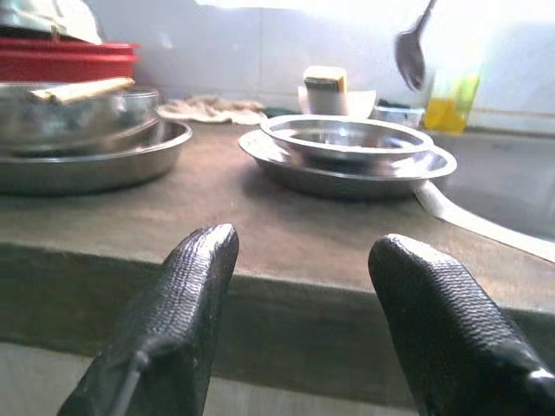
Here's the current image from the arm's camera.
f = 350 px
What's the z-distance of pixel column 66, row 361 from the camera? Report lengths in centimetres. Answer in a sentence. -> Looking through the camera, pixel column 66, row 361 is about 25.0 cm away.
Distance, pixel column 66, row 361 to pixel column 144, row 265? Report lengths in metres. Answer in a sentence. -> In the real scene, pixel column 66, row 361 and pixel column 144, row 265 are separated by 0.134 m, point to point.
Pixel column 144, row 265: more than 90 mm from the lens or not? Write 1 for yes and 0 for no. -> 1
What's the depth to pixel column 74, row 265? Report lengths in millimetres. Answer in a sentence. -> Pixel column 74, row 265 lies at roughly 188 mm from the camera.
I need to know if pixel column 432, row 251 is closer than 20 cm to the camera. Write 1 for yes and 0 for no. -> 1
